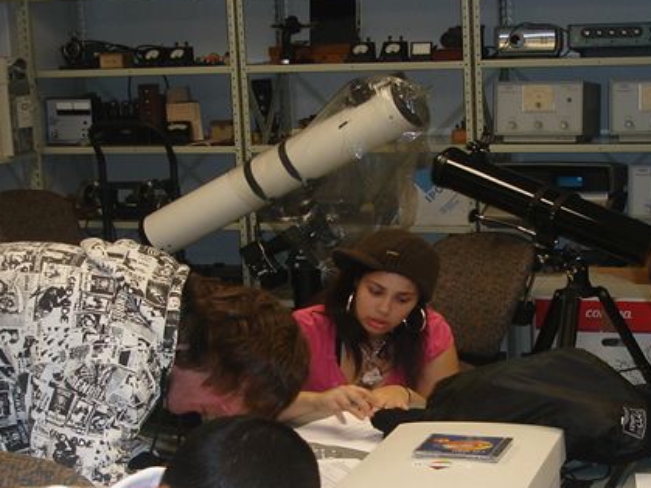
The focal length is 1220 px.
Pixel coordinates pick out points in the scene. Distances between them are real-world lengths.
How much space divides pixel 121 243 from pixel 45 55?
3480 millimetres

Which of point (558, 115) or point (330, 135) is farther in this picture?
point (558, 115)

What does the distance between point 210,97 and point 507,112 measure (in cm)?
153

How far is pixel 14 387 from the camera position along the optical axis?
2069 mm

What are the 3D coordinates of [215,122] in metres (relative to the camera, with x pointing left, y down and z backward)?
(0.46, -0.51, -5.19)

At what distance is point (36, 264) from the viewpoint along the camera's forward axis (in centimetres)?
202

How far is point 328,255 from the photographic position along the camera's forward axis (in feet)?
13.4

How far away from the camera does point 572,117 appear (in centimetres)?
439

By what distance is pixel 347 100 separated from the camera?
3.82 meters

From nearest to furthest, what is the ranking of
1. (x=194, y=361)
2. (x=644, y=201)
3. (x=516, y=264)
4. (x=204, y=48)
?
(x=194, y=361) → (x=516, y=264) → (x=644, y=201) → (x=204, y=48)

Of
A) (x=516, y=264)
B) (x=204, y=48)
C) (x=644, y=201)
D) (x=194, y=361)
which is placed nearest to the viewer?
(x=194, y=361)

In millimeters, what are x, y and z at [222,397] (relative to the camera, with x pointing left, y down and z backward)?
(165, 247, -1977)

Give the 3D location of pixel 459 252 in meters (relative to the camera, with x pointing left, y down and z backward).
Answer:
(-0.40, 0.03, -3.61)

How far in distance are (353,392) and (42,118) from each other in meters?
3.30

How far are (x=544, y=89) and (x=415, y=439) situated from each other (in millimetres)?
2554

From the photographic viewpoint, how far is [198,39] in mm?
5423

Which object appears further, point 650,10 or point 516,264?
point 650,10

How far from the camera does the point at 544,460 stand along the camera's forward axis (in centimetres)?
194

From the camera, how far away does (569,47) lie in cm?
440

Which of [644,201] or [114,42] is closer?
[644,201]

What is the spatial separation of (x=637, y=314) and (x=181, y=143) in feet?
6.84

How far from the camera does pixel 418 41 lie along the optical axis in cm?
508

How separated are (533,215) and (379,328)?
75 centimetres
